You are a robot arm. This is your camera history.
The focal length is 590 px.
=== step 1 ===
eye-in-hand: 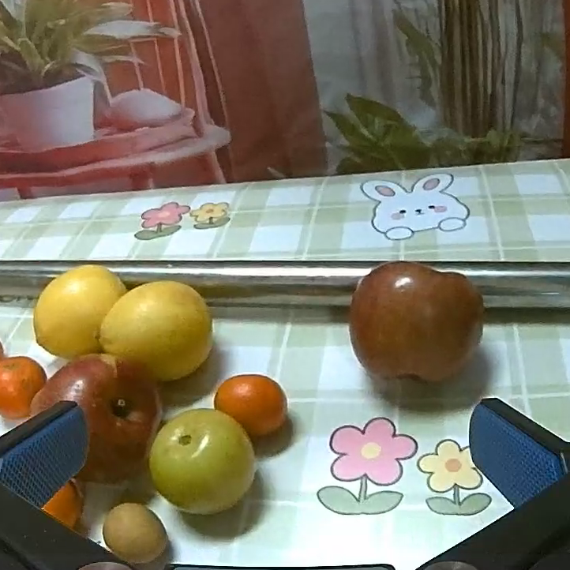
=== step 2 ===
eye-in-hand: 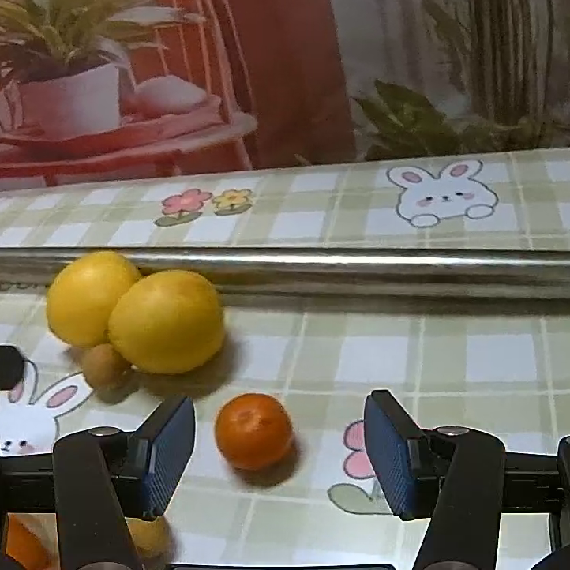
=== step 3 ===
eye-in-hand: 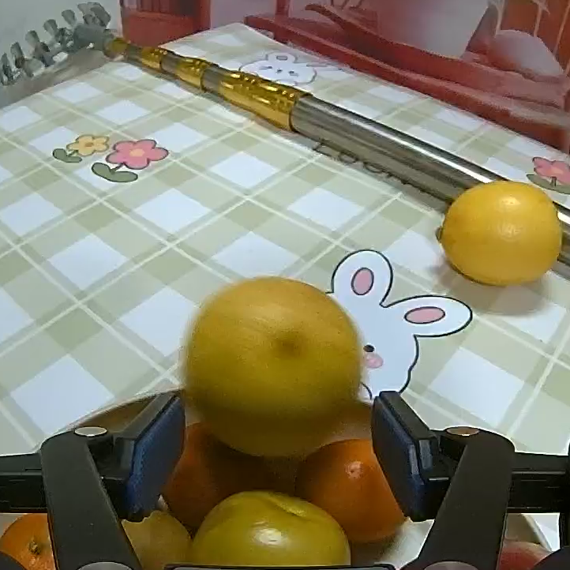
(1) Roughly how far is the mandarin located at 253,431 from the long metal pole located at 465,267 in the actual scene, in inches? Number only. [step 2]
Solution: 5.5
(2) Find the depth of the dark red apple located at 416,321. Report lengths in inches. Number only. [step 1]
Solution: 10.4
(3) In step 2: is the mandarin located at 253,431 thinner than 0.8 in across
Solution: no
